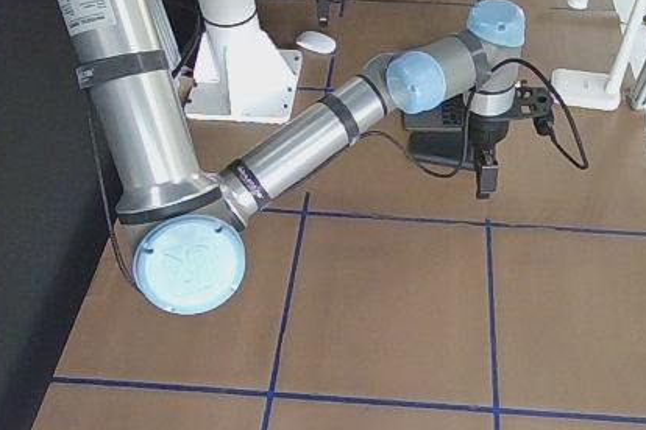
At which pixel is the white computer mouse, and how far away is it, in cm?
(315, 41), 156.5 cm
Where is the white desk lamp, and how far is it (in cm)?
(570, 88), 145.3 cm
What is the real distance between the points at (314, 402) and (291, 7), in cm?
118.9
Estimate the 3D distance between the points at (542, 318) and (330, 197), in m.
0.518
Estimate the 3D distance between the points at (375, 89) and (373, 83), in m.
0.009
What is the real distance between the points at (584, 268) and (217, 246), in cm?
81.4
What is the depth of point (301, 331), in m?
1.092
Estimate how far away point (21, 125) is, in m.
1.015
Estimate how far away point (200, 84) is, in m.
1.473
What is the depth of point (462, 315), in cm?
111.3
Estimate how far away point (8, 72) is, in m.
0.967
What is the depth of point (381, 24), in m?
1.642
